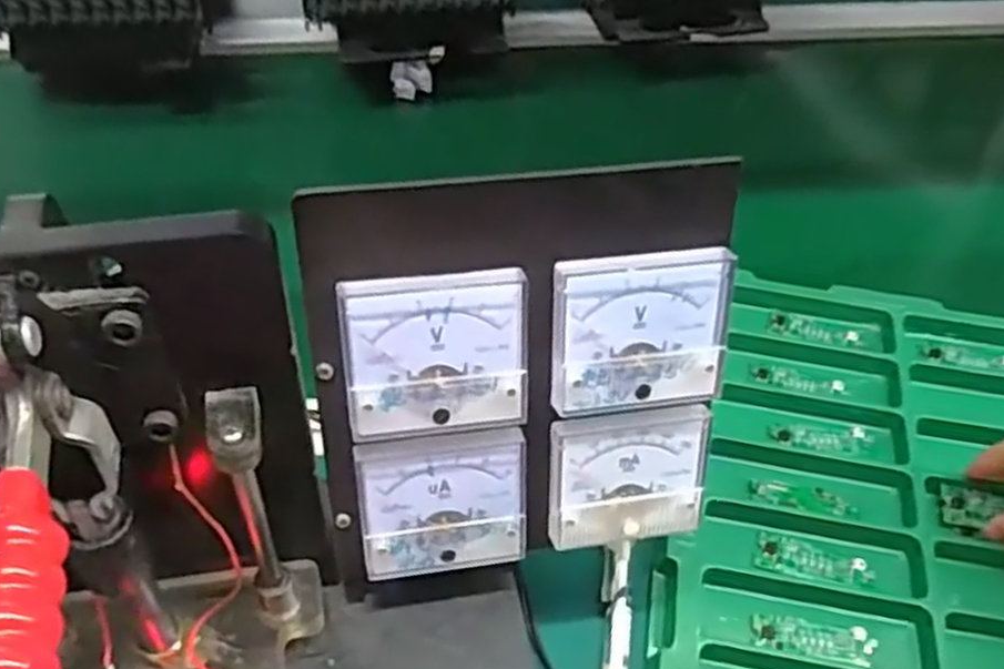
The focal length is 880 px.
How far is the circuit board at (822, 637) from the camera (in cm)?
42.5
